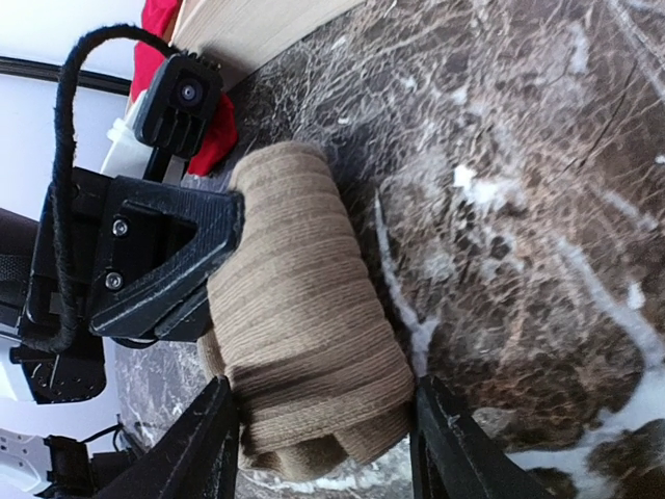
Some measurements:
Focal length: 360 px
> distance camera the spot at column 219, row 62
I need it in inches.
~7.2 in.
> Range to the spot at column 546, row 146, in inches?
~2.9 in.
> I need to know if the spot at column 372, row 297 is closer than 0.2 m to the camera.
Yep.
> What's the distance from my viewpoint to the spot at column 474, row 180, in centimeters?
~8.8 cm.
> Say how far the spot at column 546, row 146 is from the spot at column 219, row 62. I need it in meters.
~0.181 m.
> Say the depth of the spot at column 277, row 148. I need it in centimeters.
~9.6 cm.
